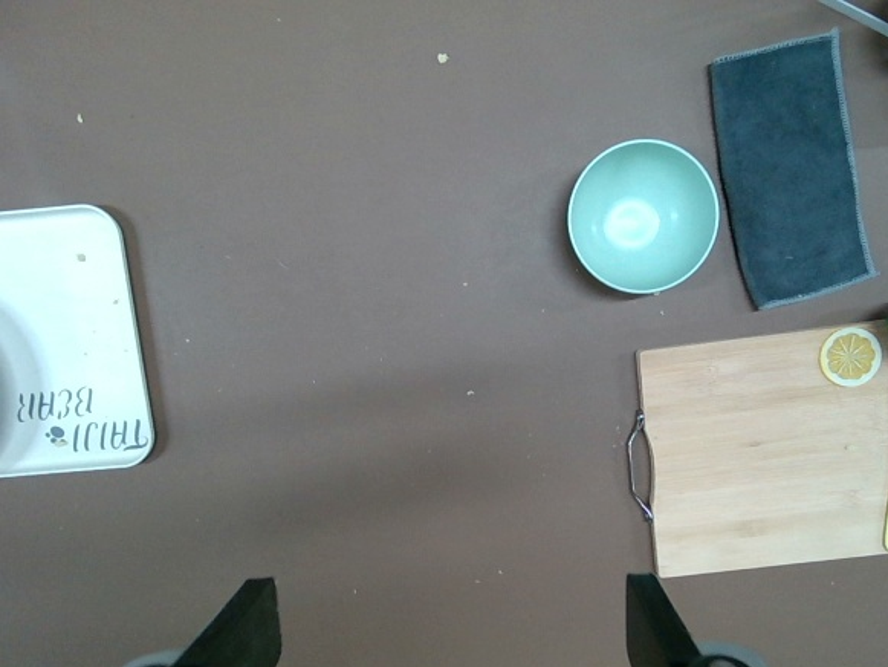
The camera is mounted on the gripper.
the dark grey cloth longest visible dimension: 9.3 in.
viewer distance to the wooden cutting board: 23.2 in.
the dark grey cloth - width: 4.9 in.
width of the mint green bowl in scene: 5.2 in.
the dark grey cloth depth: 21.7 in.
